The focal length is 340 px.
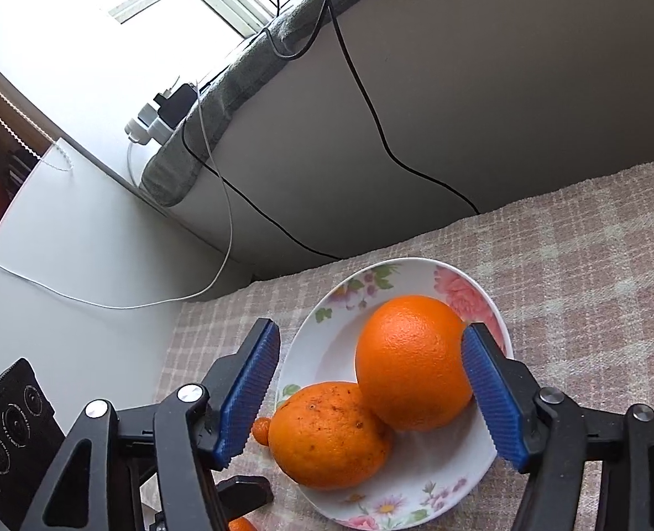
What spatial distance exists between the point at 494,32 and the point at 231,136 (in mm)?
315

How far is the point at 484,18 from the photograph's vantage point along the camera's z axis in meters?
0.20

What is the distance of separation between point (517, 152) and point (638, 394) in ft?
0.91

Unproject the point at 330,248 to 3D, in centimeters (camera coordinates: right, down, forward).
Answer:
(0.6, -2.6, 54.5)

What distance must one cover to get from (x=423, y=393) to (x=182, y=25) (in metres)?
1.08

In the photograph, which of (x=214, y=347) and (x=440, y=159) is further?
(x=214, y=347)

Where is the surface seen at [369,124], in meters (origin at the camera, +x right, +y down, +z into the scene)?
(0.042, -0.146, 0.329)

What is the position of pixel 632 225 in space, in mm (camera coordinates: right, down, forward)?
(183, -21, 143)

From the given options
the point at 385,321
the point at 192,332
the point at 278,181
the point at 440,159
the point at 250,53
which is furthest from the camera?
the point at 192,332

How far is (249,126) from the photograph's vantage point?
37.0 cm

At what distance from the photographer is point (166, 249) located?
0.62m

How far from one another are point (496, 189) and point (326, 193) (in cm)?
21.3

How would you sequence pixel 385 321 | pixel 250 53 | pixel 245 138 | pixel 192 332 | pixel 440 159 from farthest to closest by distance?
pixel 192 332 > pixel 245 138 > pixel 440 159 > pixel 250 53 > pixel 385 321

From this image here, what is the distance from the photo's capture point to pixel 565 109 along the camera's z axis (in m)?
0.24

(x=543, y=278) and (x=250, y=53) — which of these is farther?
(x=250, y=53)

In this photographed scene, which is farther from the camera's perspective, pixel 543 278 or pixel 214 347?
pixel 214 347

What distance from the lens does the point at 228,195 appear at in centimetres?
49.2

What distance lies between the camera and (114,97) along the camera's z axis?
54.4cm

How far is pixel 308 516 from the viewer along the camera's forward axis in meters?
0.21

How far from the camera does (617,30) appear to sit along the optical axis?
0.511 ft

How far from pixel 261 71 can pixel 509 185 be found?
0.997 feet

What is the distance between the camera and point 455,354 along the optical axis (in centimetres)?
14.8

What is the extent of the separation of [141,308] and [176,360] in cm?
12.4
